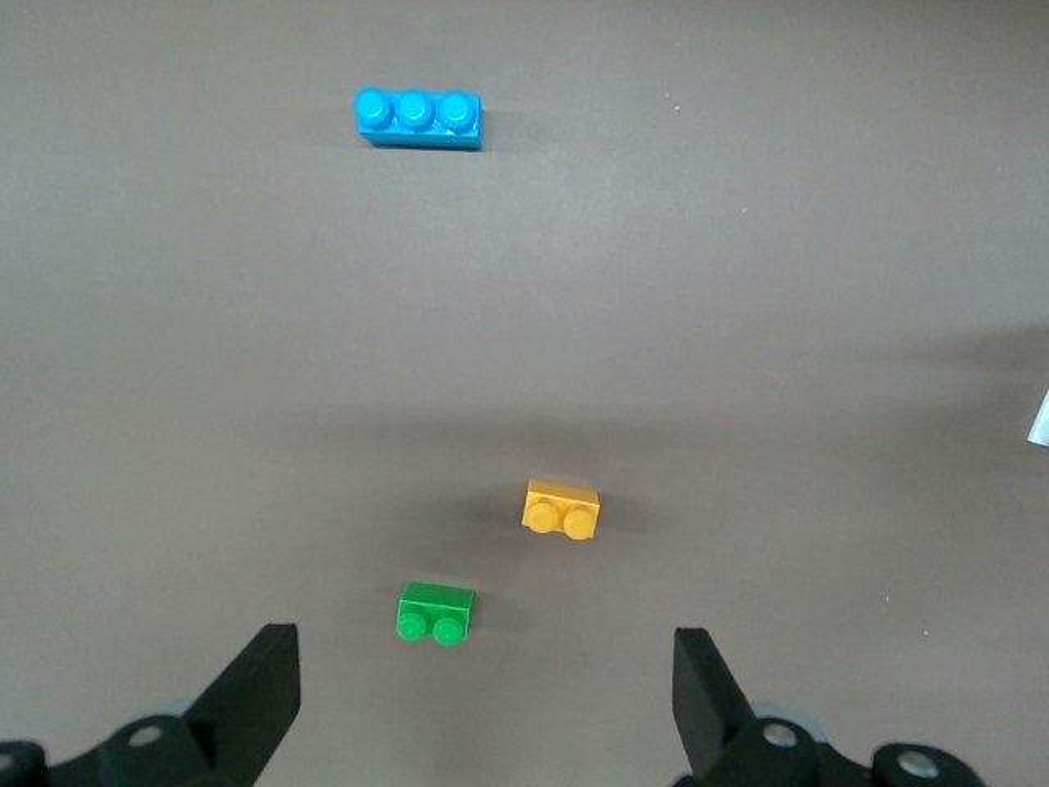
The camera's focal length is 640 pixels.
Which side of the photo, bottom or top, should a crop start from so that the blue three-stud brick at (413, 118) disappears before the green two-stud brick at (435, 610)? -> Top.
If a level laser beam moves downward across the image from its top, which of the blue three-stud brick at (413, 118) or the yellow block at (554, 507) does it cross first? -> The blue three-stud brick.
